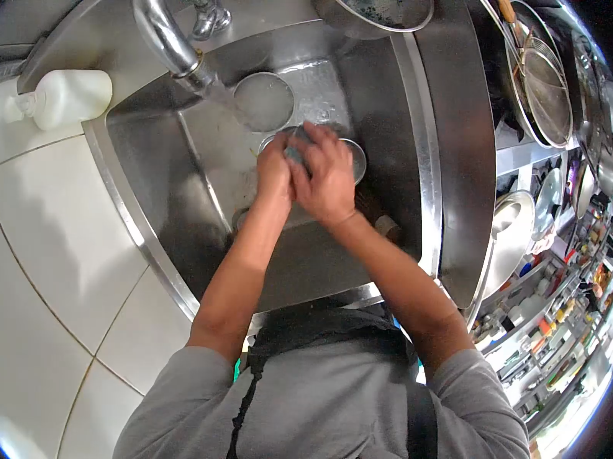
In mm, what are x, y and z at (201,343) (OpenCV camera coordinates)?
(-149, 169, 290)

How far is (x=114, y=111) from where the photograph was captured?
0.274 m

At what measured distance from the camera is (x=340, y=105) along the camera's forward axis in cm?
62.8

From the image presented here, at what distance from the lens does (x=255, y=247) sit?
35.2 centimetres

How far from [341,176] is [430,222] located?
0.766 feet

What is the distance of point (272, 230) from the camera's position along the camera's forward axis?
371mm

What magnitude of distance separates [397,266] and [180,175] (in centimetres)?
54.0

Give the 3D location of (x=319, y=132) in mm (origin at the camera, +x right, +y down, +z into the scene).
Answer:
(24, -155, 356)

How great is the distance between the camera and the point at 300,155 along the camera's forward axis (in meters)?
0.352

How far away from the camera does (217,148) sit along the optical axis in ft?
2.110

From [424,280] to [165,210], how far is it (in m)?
0.513

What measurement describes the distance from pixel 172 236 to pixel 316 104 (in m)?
0.530

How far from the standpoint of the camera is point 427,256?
0.492m

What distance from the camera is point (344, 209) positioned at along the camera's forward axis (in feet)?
1.200

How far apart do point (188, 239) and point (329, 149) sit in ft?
1.296

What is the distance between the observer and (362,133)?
0.631 metres

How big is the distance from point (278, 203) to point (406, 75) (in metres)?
0.309

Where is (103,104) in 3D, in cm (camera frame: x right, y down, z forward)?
(-33.7, -21.3, 24.2)
